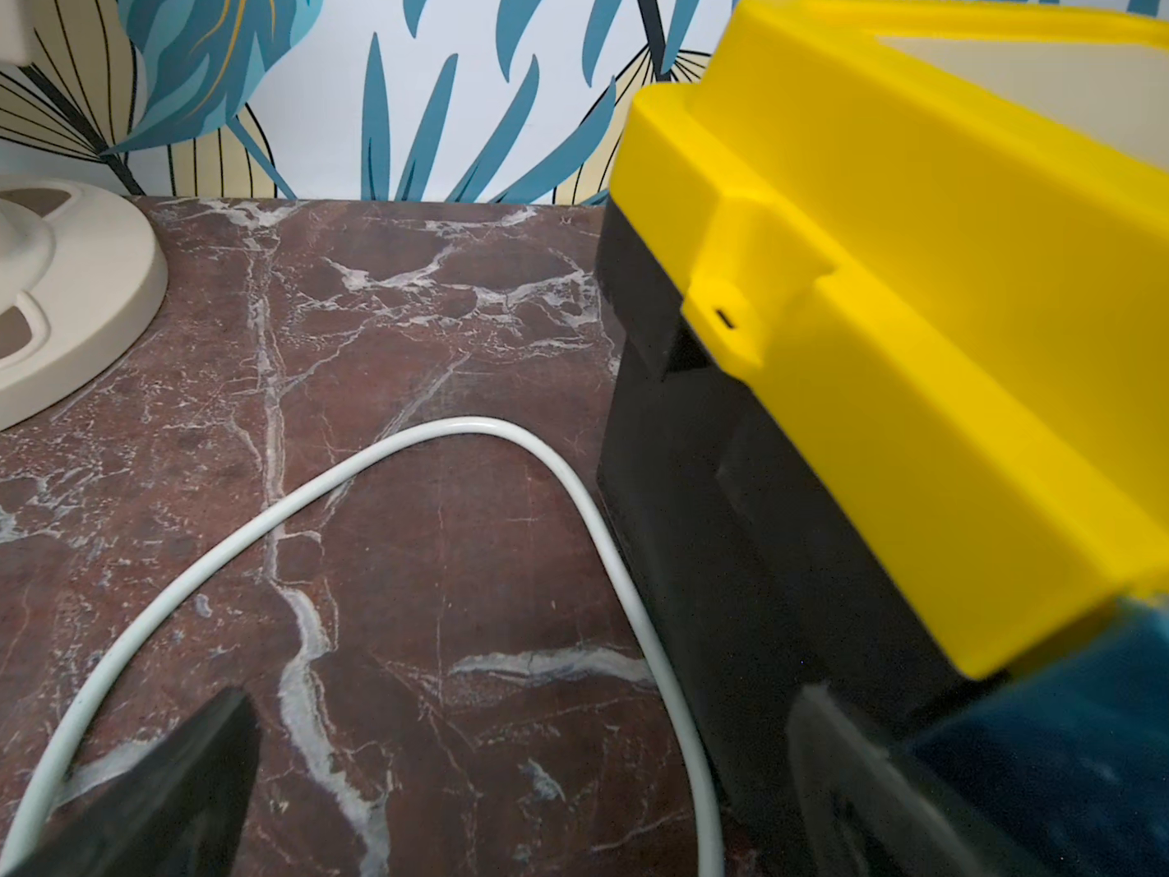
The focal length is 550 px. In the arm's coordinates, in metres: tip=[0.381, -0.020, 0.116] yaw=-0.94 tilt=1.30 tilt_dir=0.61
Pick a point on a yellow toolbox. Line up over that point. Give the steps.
Yellow toolbox: at (977, 219)
Spot straight below the gripper: (498, 857)
Error right in the image ≈ 0.058 m
Error up in the image ≈ 0.039 m
Image right, in the arm's axes = (cos(yaw), sin(yaw)) = (cos(-0.94), sin(-0.94)) = (0.590, -0.808)
Image up, in the arm's axes = (-sin(yaw), cos(yaw)) = (0.808, 0.590)
Move = error right × image right + error up × image up = 0.058 × (0.590, -0.808) + 0.039 × (0.808, 0.590) = (0.066, -0.024) m
Goal = tip + move = (0.381, -0.020) + (0.066, -0.024) = (0.447, -0.044) m
Length of the move = √(0.066² + (-0.024)²) = 0.070 m
Lined up before the move (within 0.02 m)? 0.070 ≥ 0.02, so no
